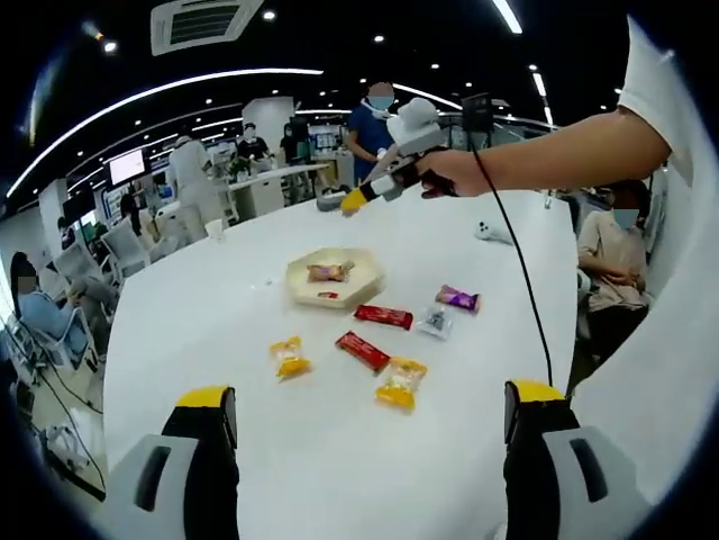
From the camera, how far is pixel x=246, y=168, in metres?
2.690 metres.
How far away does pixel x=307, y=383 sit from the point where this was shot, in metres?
0.295 metres.
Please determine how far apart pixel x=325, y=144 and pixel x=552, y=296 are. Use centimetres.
596.8 centimetres.
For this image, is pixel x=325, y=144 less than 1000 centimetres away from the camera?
Yep.
